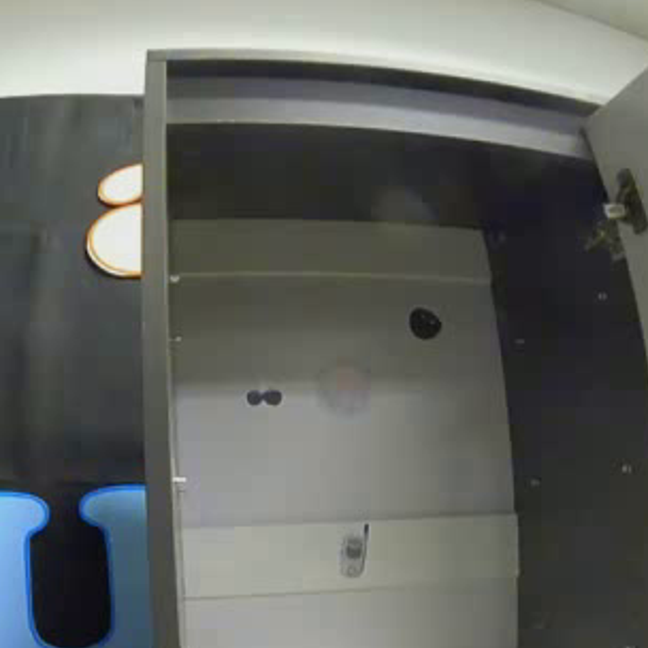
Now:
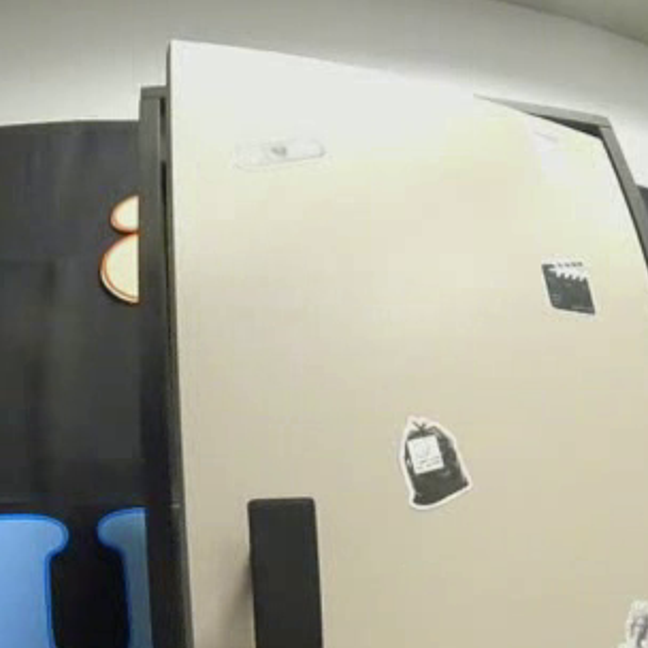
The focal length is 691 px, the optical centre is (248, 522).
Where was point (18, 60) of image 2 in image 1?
[6, 34]
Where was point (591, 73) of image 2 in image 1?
[583, 60]
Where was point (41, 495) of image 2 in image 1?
[22, 472]
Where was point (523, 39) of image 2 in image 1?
[513, 28]
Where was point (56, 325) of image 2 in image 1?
[40, 297]
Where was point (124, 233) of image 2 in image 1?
[114, 205]
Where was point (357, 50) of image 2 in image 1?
[348, 33]
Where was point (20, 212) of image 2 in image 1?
[5, 183]
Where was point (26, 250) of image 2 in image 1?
[10, 221]
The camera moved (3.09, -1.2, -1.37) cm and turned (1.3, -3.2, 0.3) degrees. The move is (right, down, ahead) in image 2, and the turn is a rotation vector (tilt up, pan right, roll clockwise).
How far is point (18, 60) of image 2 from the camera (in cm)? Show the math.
Same point in image 1: (6, 34)
Lens distortion: too large to triangulate
Depth: about 89.4 cm
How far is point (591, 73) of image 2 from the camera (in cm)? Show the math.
Same point in image 1: (583, 60)
Lens distortion: too large to triangulate
Depth: about 103.4 cm
